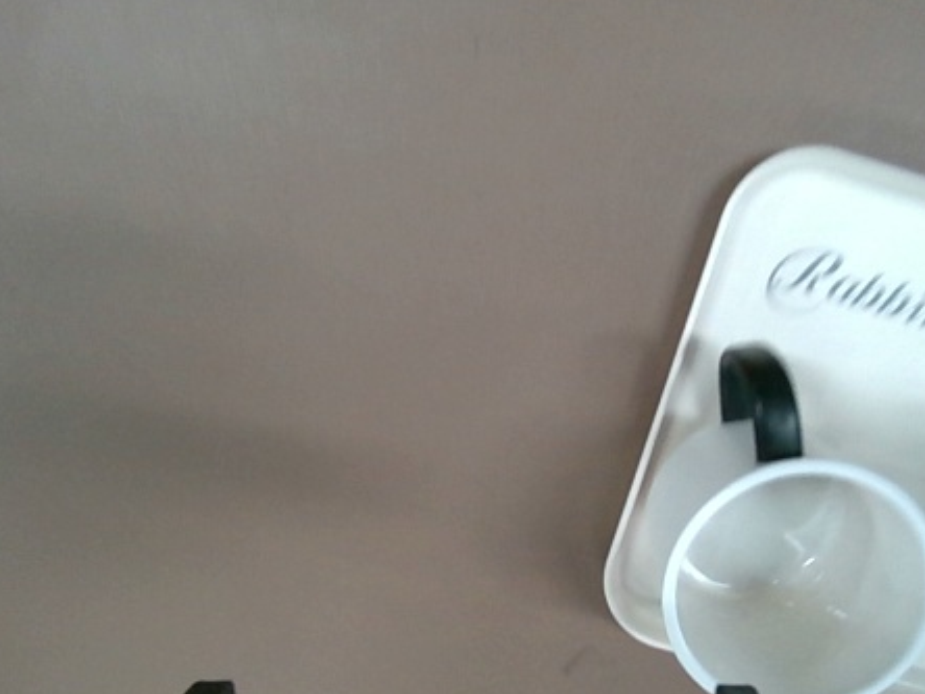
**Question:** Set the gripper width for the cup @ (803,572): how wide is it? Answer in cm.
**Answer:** 11.9 cm.

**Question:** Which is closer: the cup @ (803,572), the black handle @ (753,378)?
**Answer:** The black handle.

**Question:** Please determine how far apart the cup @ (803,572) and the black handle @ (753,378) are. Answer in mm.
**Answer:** 129 mm.

